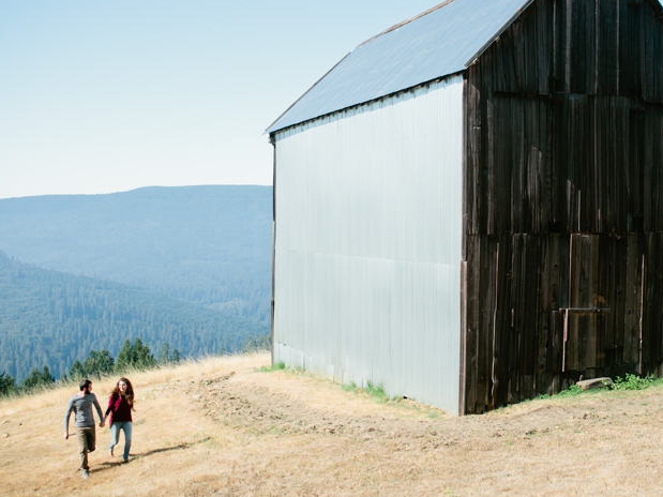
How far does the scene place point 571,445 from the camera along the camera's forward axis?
12498 millimetres

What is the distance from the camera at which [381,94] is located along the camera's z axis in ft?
57.9

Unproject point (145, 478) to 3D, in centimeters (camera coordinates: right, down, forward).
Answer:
(-307, 380, 1302)

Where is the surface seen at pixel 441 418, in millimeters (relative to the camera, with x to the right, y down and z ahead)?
(2141, 3291, 14902)

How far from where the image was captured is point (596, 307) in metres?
16.0

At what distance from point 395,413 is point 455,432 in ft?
7.84

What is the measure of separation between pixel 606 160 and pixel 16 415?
59.6ft

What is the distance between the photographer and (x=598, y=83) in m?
16.0

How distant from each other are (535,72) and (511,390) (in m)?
6.44

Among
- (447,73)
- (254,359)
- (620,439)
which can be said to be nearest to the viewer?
(620,439)

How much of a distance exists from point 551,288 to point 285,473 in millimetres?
6762

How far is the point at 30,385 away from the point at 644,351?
49.3m

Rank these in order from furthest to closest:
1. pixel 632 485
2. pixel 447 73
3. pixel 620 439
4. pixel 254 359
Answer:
pixel 254 359 > pixel 447 73 > pixel 620 439 > pixel 632 485

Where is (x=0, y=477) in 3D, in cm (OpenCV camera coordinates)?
(-608, 421, 1467)

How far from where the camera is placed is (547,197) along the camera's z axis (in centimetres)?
1565

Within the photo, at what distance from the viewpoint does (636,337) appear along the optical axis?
53.9 feet

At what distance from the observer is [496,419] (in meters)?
14.3

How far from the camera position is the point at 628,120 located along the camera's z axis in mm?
16363

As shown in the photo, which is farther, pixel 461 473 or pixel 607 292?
pixel 607 292

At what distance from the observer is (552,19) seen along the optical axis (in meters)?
15.6

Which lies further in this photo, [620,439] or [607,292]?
[607,292]

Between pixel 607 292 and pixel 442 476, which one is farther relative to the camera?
pixel 607 292

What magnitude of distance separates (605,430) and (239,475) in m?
6.23
